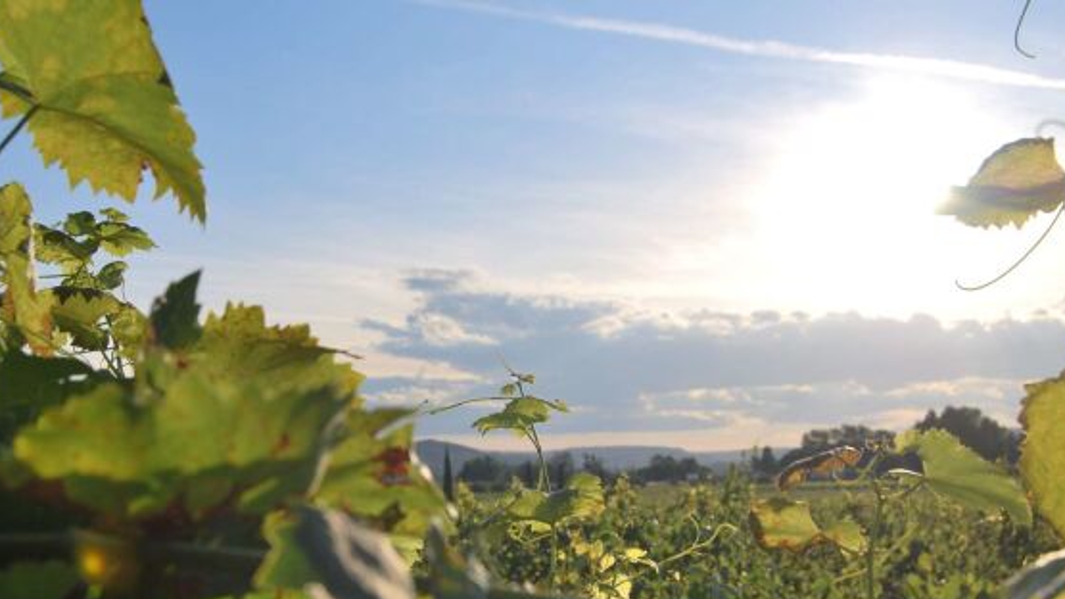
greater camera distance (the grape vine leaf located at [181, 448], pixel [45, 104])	Pixel [45, 104].
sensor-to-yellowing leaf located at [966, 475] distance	43.8 inches.
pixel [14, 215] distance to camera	51.1 inches.
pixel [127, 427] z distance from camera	28.0 inches.
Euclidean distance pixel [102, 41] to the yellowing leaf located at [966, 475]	22.4 inches.
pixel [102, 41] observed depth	40.2 inches.
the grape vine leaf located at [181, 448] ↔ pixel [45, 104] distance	15.8 inches.
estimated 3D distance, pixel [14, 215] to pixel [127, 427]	25.0 inches.
